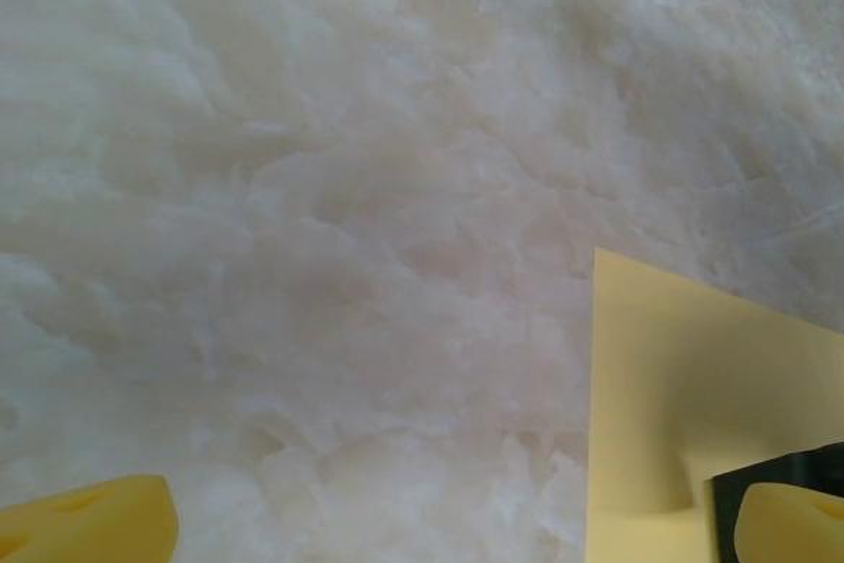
the paper at (713, 383) left-right relation to gripper: right
forward gap from the jaw tips along the gripper's axis to the paper at (713, 383): 15.4 centimetres
